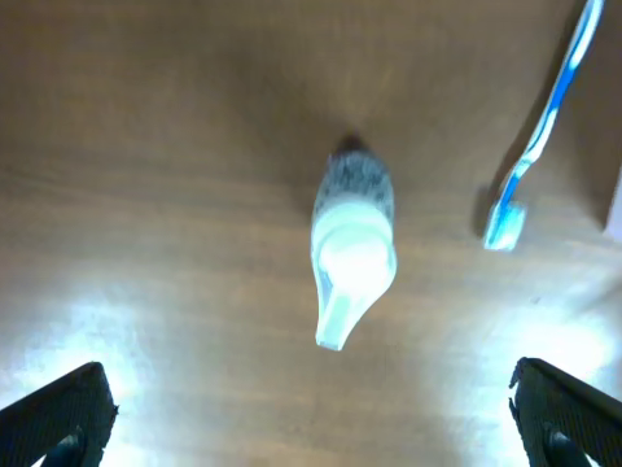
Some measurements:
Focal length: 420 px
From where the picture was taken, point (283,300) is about 0.363 meters away.
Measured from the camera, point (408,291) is 0.353 meters away.
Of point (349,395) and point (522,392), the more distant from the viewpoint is point (349,395).
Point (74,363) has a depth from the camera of 0.396 meters.
